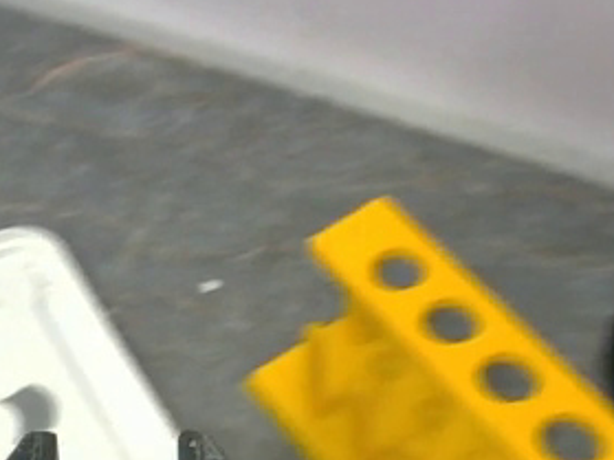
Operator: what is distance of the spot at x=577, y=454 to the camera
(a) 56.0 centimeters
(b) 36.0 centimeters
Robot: b
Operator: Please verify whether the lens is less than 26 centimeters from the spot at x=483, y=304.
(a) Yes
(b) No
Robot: b
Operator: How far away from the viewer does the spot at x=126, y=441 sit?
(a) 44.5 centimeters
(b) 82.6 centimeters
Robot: a
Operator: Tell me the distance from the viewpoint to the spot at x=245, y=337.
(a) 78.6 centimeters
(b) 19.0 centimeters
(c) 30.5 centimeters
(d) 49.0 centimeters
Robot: d
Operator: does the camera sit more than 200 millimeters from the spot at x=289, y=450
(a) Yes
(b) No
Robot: a
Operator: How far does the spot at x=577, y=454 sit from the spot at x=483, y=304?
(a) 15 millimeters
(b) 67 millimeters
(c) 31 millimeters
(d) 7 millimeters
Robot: b
